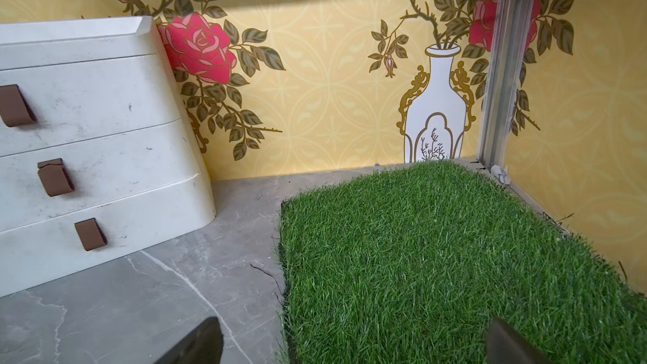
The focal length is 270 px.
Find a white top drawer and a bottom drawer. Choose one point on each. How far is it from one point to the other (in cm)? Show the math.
White top drawer: at (90, 99), depth ≈ 31.1 cm
Bottom drawer: at (178, 202), depth ≈ 39.6 cm
Difference in the image plane ≈ 12.8 cm
Depth difference = 39.6 - 31.1 = 8.5 cm
Distance = sqrt(difference in the image plane^2 + depth difference^2) = sqrt(12.8^2 + 8.5^2) = 15.4 cm
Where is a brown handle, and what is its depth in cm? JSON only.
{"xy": [87, 229], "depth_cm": 34.5}
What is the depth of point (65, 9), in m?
0.420
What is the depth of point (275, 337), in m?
0.265
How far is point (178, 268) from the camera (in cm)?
35.3
